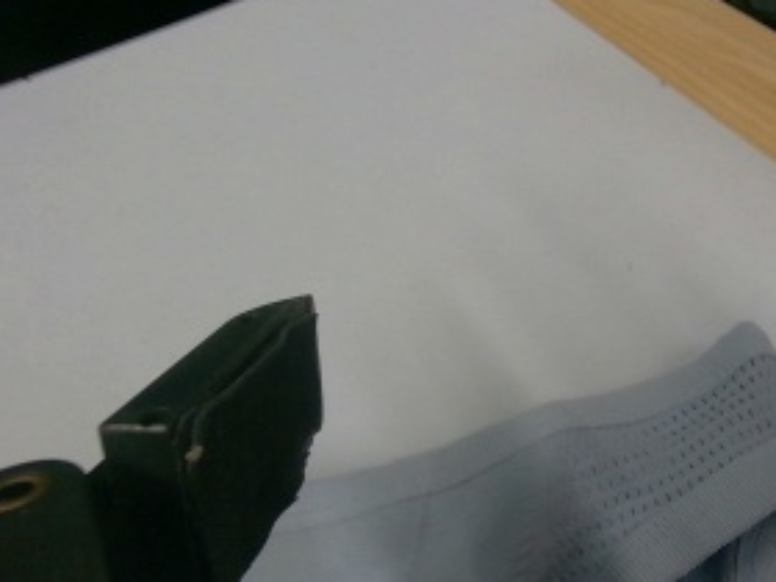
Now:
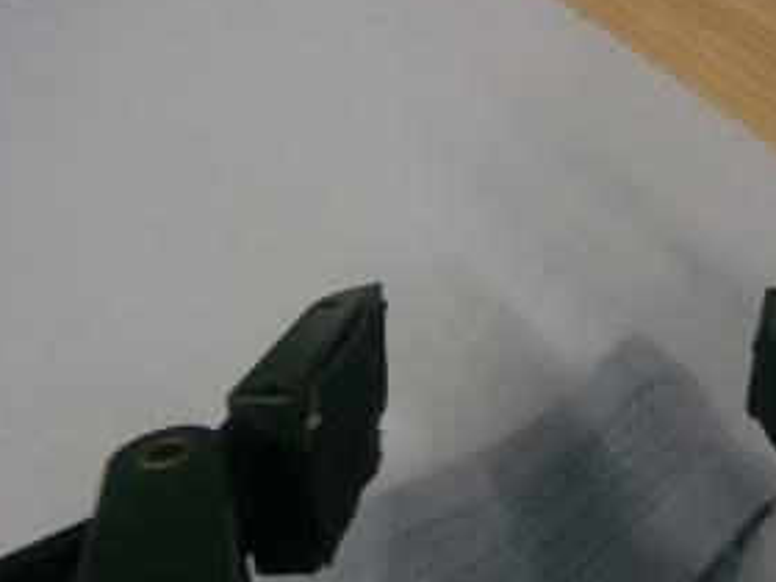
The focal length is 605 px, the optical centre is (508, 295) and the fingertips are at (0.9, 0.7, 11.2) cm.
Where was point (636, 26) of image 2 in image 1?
[703, 95]
